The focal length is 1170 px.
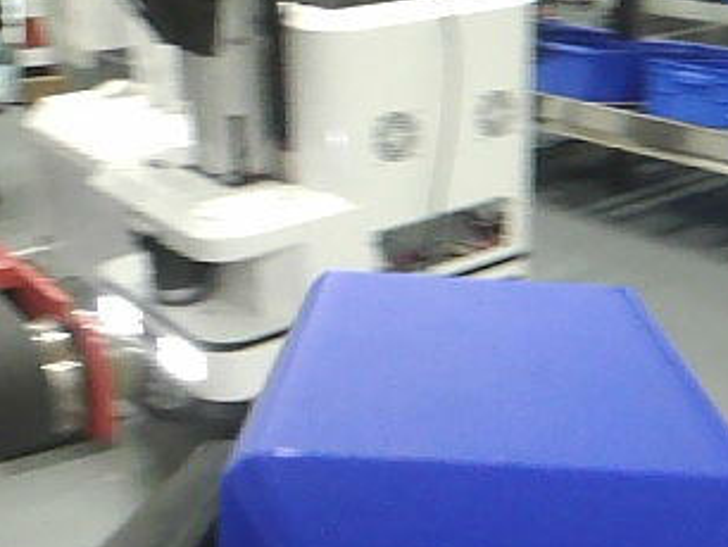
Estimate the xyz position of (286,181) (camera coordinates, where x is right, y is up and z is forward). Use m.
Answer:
(-0.134, 0.161, 2.093)

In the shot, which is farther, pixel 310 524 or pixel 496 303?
pixel 496 303

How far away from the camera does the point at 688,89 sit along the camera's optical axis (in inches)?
121.87

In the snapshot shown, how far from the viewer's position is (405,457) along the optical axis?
0.306 feet

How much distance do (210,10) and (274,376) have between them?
5.934ft

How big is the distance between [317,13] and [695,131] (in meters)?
1.428

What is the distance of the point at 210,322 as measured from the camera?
6.752ft

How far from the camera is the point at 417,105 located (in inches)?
80.18

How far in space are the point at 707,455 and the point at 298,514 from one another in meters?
0.034

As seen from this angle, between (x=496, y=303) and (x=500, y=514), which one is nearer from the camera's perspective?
(x=500, y=514)

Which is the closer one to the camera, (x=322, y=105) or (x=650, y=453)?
(x=650, y=453)

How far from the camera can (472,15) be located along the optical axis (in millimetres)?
2049

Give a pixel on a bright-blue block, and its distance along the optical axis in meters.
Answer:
[493,415], 0.102 meters

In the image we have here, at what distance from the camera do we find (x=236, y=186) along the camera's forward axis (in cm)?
208.0

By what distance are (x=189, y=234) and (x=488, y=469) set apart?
1823 millimetres

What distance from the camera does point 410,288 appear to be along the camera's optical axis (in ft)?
0.452

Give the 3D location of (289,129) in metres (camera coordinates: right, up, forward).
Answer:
(-0.127, 0.247, 2.036)

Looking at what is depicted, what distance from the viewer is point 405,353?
11.4 cm
